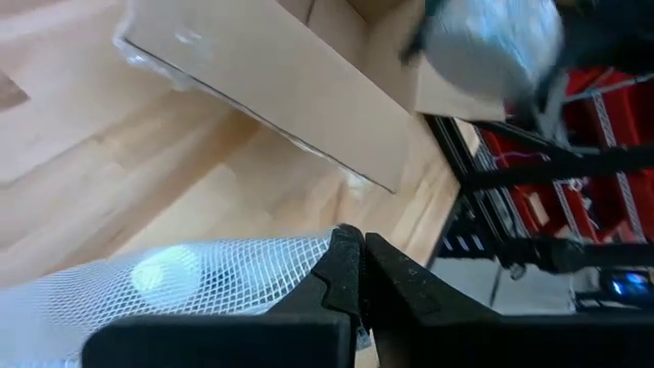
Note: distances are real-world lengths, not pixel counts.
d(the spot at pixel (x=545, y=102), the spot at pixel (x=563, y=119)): 135.9 centimeters.
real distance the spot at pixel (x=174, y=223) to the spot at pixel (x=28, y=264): 11.4 centimeters.
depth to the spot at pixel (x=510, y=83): 18.2 centimeters.
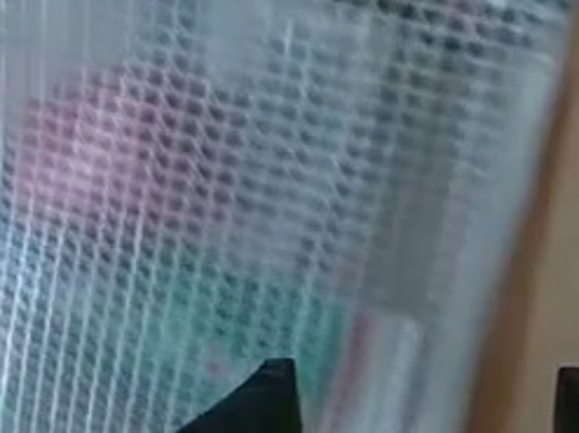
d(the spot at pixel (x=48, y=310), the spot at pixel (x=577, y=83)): 12.5 centimeters.
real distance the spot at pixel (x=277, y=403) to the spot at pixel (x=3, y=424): 8.3 centimeters.
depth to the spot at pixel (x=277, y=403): 9.0 centimeters.
